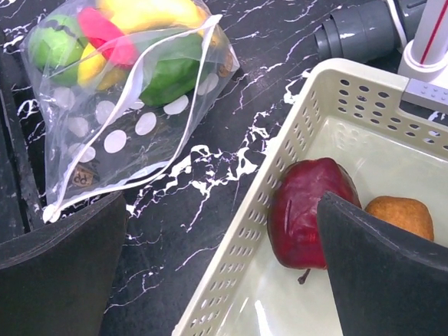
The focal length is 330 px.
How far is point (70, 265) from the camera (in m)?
0.095
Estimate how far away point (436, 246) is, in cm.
8.6
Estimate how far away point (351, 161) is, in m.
0.302
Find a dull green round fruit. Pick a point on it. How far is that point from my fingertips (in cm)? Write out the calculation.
Where the fingertips would meet: pixel (207, 194), depth ≈ 14.9 cm
Dull green round fruit: pixel (58, 41), depth ≈ 35.5 cm
Ahead = object depth - fingertip depth = 35.5 - 14.9 = 20.6 cm
Right of the fingertips ≈ -17.2 cm
Down from the fingertips ≈ -14.1 cm
Straight-line distance = √(ahead² + right² + down²) = √(20.6² + (-17.2)² + (-14.1)²) = 30.3 cm
